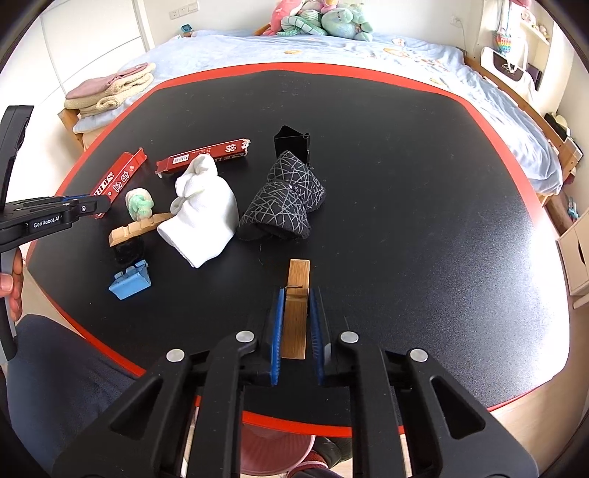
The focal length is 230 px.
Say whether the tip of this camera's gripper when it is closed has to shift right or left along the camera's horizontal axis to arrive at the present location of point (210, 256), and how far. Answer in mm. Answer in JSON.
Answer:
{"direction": "left", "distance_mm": 53}

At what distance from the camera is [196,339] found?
0.12m

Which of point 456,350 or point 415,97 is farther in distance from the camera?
point 415,97

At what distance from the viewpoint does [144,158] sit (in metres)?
0.21

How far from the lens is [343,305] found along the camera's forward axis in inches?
4.95

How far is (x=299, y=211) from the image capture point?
133 mm

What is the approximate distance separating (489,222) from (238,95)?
34.6 cm

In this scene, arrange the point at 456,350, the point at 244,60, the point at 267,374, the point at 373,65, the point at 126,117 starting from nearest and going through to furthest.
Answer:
1. the point at 267,374
2. the point at 456,350
3. the point at 126,117
4. the point at 373,65
5. the point at 244,60

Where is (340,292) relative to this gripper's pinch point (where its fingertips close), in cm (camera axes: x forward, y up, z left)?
(0.1, 0.4, -2.6)

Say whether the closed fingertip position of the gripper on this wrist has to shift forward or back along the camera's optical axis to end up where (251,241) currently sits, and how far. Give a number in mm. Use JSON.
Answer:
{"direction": "forward", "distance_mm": 21}

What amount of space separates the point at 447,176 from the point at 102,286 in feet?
1.07

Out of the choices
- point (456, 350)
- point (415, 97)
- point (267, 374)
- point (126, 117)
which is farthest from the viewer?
point (126, 117)

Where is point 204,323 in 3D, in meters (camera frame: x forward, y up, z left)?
(0.123, -0.052, 0.054)

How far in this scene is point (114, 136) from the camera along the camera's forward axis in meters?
0.27

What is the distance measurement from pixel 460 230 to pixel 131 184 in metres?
0.32

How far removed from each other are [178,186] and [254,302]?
0.287 feet

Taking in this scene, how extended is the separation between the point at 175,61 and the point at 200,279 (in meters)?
0.99

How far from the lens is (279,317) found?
0.09 meters

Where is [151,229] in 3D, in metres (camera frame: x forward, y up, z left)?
(0.149, 0.007, 0.110)

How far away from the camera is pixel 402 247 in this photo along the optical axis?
0.14m

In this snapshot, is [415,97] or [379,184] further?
[415,97]

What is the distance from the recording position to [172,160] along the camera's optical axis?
0.18 metres

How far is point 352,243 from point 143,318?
0.499 feet

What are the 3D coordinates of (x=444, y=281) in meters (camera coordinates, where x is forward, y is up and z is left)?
(0.127, -0.029, -0.102)

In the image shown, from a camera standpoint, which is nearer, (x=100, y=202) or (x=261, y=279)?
(x=261, y=279)

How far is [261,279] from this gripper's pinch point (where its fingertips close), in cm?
2.5

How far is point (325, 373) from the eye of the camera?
0.215 ft
